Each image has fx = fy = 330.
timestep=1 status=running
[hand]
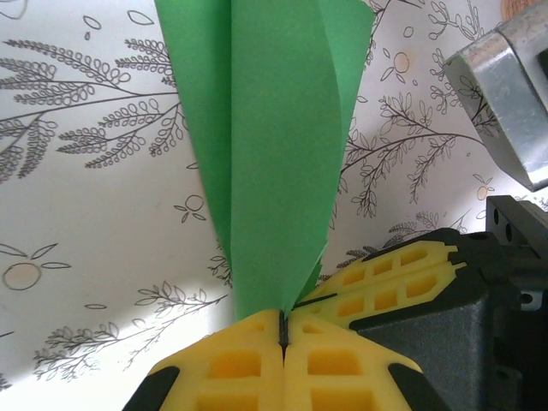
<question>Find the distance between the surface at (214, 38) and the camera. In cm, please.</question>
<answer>10.8</answer>
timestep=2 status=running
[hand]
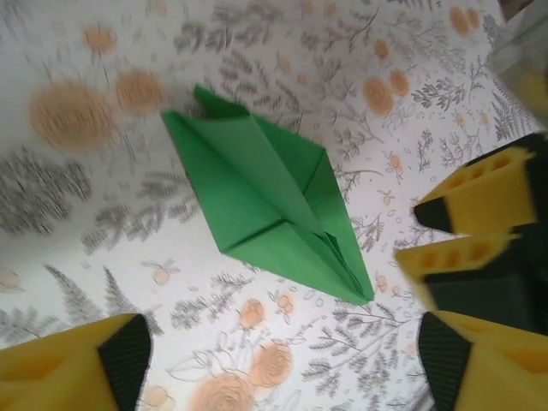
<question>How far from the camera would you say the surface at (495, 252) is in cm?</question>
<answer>12.4</answer>
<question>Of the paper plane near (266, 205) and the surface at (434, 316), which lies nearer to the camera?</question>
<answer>surface at (434, 316)</answer>
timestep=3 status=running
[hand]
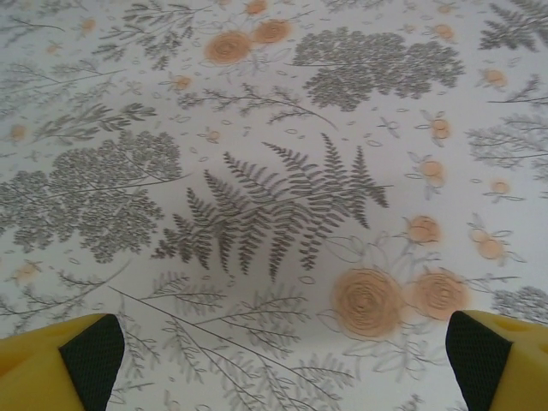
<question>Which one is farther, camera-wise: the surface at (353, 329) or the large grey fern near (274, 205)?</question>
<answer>large grey fern near (274, 205)</answer>
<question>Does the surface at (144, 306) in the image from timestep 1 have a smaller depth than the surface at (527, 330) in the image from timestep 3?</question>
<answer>No.</answer>
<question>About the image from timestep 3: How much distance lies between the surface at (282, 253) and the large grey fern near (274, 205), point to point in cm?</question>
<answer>3.4</answer>
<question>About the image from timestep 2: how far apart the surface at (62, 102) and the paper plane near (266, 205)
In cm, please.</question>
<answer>14.0</answer>
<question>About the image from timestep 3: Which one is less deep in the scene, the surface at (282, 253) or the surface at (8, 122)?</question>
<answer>surface at (282, 253)</answer>
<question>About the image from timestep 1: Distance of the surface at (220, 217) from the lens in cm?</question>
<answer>11.6</answer>
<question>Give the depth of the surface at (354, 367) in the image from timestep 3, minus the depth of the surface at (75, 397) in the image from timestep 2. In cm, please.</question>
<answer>11.7</answer>
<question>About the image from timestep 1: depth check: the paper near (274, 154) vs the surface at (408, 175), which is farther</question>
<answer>surface at (408, 175)</answer>
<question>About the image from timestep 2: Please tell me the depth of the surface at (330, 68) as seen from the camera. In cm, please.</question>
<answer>29.9</answer>
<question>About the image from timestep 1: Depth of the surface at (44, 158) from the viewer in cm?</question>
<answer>9.2</answer>
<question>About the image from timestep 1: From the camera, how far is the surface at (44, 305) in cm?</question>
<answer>9.6</answer>
